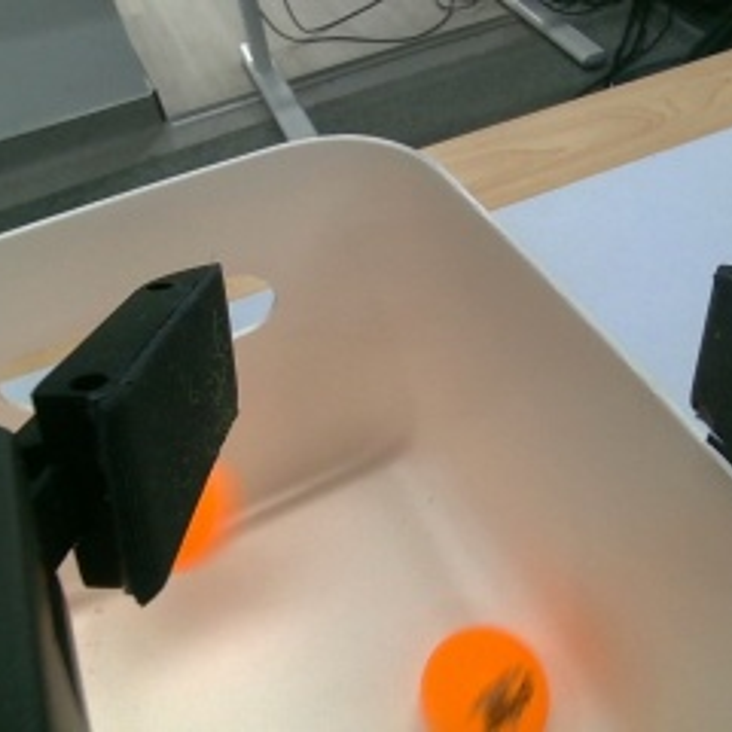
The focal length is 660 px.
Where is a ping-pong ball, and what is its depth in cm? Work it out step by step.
Pixel: (483, 687)
Edges: (422, 678), (544, 678)
Size in the image = 544 - 422 = 122 px
Physical size ≈ 3.9 cm
Distance from the camera = focal length × physical size / size in the image = 660 × 3.9 / 122 = 21.1 cm
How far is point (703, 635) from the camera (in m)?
0.142
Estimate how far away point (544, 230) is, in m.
0.367
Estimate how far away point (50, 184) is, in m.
1.445
